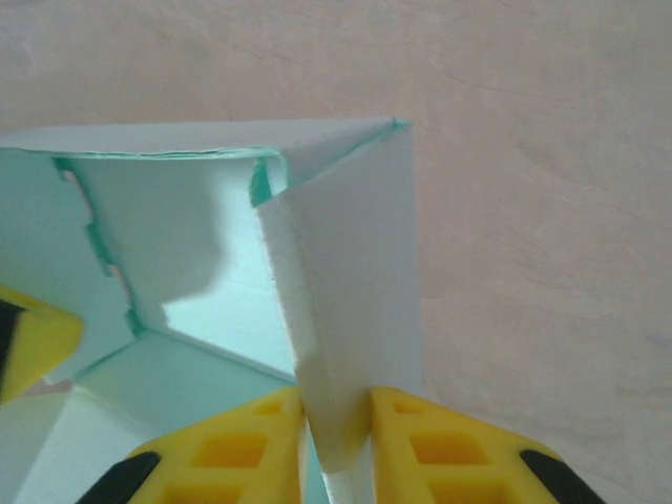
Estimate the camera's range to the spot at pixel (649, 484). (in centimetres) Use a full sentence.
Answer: The distance between the lens and the spot at pixel (649, 484) is 20.1 centimetres.
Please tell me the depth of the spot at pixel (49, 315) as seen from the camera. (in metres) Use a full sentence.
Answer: The spot at pixel (49, 315) appears at a camera distance of 0.158 metres.
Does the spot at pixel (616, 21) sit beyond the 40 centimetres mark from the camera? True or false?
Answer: False
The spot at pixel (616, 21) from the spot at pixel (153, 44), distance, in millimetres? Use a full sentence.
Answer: The straight-line distance between the spot at pixel (616, 21) and the spot at pixel (153, 44) is 312 millimetres.
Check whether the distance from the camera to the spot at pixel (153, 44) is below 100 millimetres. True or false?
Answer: False
